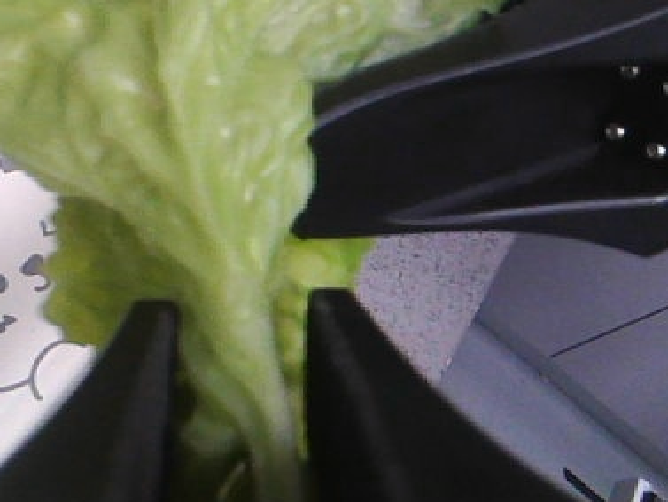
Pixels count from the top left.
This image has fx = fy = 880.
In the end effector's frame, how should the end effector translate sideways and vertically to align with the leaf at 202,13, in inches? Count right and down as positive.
-0.2, -1.7
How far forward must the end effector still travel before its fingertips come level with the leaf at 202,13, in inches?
0.5
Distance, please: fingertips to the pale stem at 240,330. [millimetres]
11
